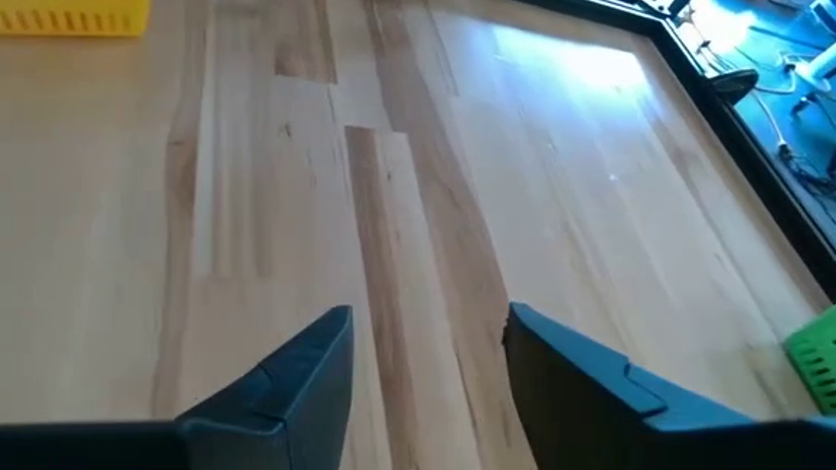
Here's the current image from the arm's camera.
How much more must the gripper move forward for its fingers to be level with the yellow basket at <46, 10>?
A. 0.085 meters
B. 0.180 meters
B
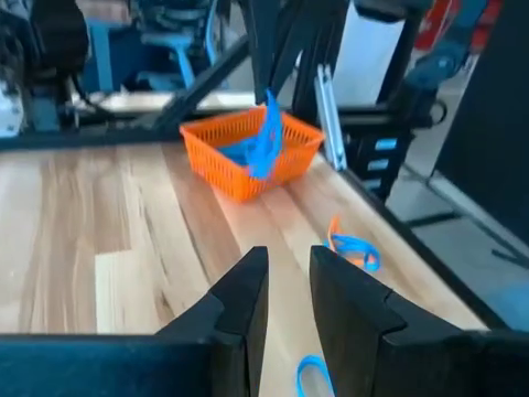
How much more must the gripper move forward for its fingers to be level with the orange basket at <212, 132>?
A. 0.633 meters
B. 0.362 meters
B
